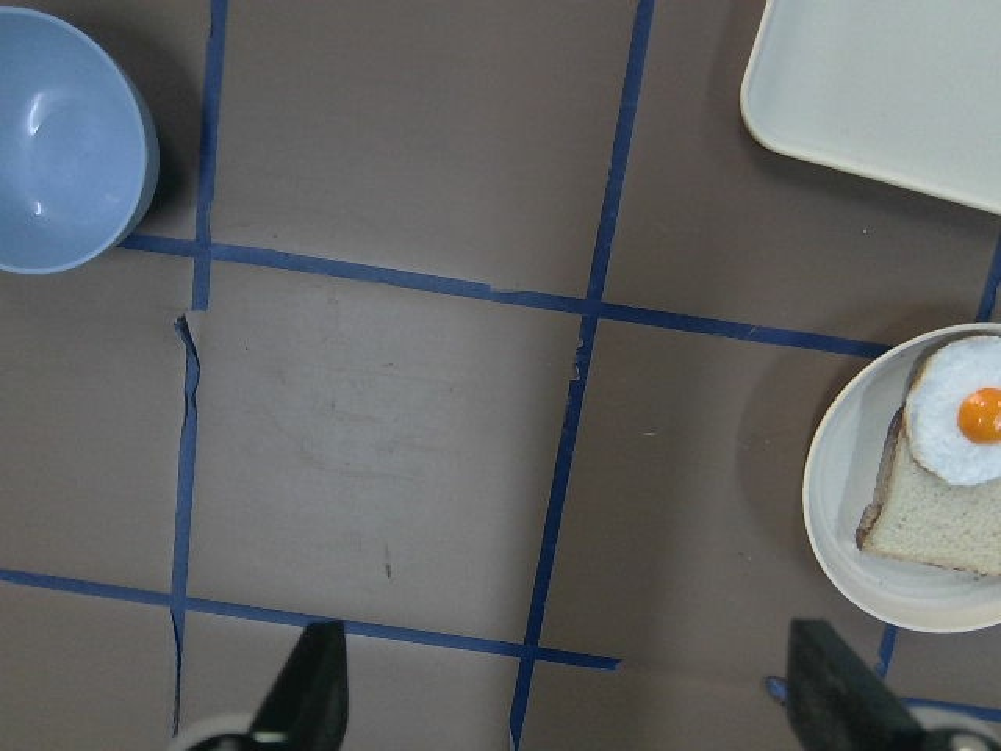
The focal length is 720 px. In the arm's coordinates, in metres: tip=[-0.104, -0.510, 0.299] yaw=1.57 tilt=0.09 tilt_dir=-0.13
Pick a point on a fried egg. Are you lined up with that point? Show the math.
Fried egg: at (954, 399)
Going straight down, the gripper lands at: (529, 374)
Gap right in the picture ≈ 0.252 m
Gap up in the picture ≈ -0.011 m
Picture right, in the arm's axes = (cos(yaw), sin(yaw)) = (cos(1.57), sin(1.57)) = (0.001, 1.000)
Picture up, in the arm's axes = (-sin(yaw), cos(yaw)) = (-1.000, 0.001)
Move = gap right × picture right + gap up × picture up = 0.252 × (0.001, 1.000) + (-0.011) × (-1.000, 0.001) = (0.011, 0.252) m
Goal = tip + move = (-0.104, -0.510) + (0.011, 0.252) = (-0.093, -0.258) m
Length of the move = √(0.011² + 0.252²) = 0.252 m
Lined up (within 0.02 m)? 0.252 ≥ 0.02, so no
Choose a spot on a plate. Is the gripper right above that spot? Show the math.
Plate: at (912, 595)
Going straight down, the gripper lands at: (529, 374)
Gap right in the picture ≈ 0.251 m
Gap up in the picture ≈ -0.149 m
Picture right, in the arm's axes = (cos(yaw), sin(yaw)) = (cos(1.57), sin(1.57)) = (0.001, 1.000)
Picture up, in the arm's axes = (-sin(yaw), cos(yaw)) = (-1.000, 0.001)
Move = gap right × picture right + gap up × picture up = 0.251 × (0.001, 1.000) + (-0.149) × (-1.000, 0.001) = (0.149, 0.251) m
Goal = tip + move = (-0.104, -0.510) + (0.149, 0.251) = (0.045, -0.259) m
Length of the move = √(0.149² + 0.251²) = 0.292 m
Lined up (within 0.02 m)? 0.292 ≥ 0.02, so no
